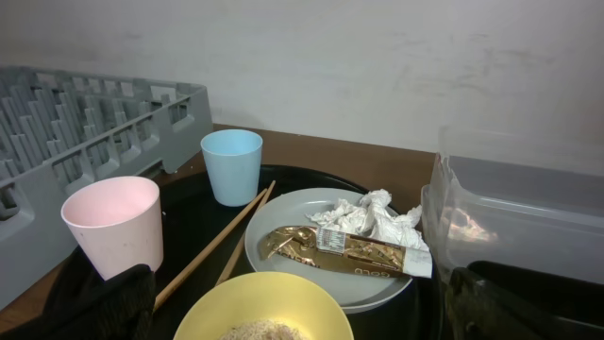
Give me the in-plane correction for aiming the gripper at the bowl at (264,307). A rough figure will do.
=> left by 29 millimeters, then down by 133 millimeters
Forward distance along the approach axis, fingertips to the bowl at (264,307)? A rough figure will do.
=> 106 millimeters
